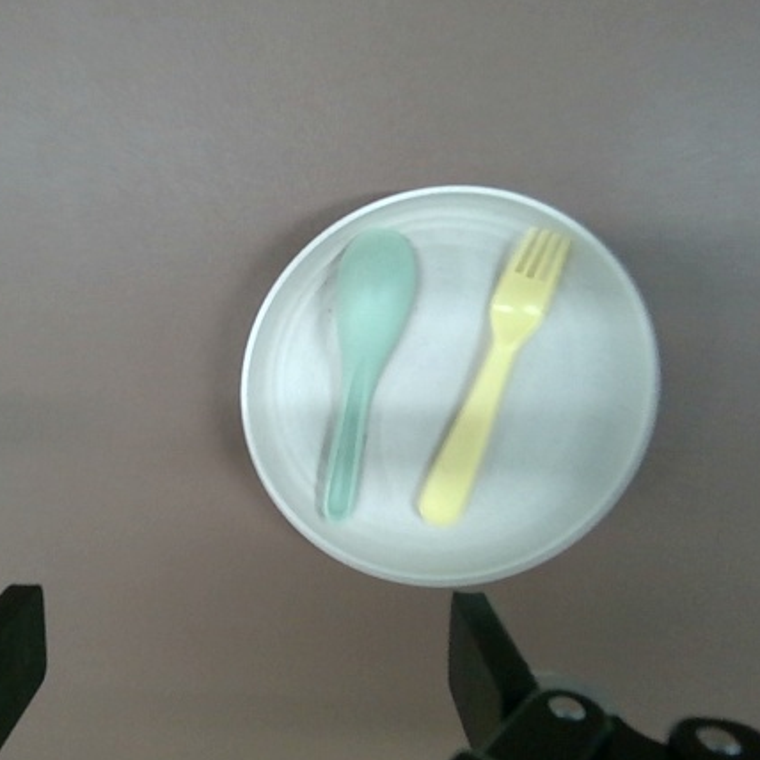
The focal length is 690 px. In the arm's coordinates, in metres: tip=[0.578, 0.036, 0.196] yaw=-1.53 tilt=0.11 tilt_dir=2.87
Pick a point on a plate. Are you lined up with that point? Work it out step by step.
Plate: pixel (563, 455)
Spot straight below the gripper: (284, 415)
Error right in the picture ≈ 0.145 m
Error up in the picture ≈ -0.023 m
Picture right, in the arm's axes = (cos(yaw), sin(yaw)) = (cos(-1.53), sin(-1.53)) = (0.041, -0.999)
Picture up, in the arm's axes = (-sin(yaw), cos(yaw)) = (0.999, 0.041)
Move = error right × picture right + error up × picture up = 0.145 × (0.041, -0.999) + (-0.023) × (0.999, 0.041) = (-0.017, -0.146) m
New position = tip + move = (0.578, 0.036) + (-0.017, -0.146) = (0.561, -0.110) m
Length of the move = √((-0.017)² + (-0.146)²) = 0.147 m
Lined up (within 0.02 m)? 0.147 ≥ 0.02, so no
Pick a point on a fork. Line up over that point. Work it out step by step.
Fork: pixel (524, 290)
Spot straight below the gripper: (284, 415)
Error right in the picture ≈ 0.119 m
Error up in the picture ≈ 0.064 m
Picture right, in the arm's axes = (cos(yaw), sin(yaw)) = (cos(-1.53), sin(-1.53)) = (0.041, -0.999)
Picture up, in the arm's axes = (-sin(yaw), cos(yaw)) = (0.999, 0.041)
Move = error right × picture right + error up × picture up = 0.119 × (0.041, -0.999) + 0.064 × (0.999, 0.041) = (0.069, -0.116) m
New position = tip + move = (0.578, 0.036) + (0.069, -0.116) = (0.647, -0.080) m
Length of the move = √(0.069² + (-0.116)²) = 0.135 m
Lined up before the move (within 0.02 m)? 0.135 ≥ 0.02, so no
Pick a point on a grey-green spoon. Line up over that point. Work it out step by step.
Grey-green spoon: pixel (379, 260)
Spot straight below the gripper: (284, 415)
Error right in the picture ≈ 0.046 m
Error up in the picture ≈ 0.080 m
Picture right, in the arm's axes = (cos(yaw), sin(yaw)) = (cos(-1.53), sin(-1.53)) = (0.041, -0.999)
Picture up, in the arm's axes = (-sin(yaw), cos(yaw)) = (0.999, 0.041)
Move = error right × picture right + error up × picture up = 0.046 × (0.041, -0.999) + 0.080 × (0.999, 0.041) = (0.082, -0.043) m
New position = tip + move = (0.578, 0.036) + (0.082, -0.043) = (0.660, -0.007) m
Length of the move = √(0.082² + (-0.043)²) = 0.093 m
Lined up before the move (within 0.02 m)? 0.093 ≥ 0.02, so no
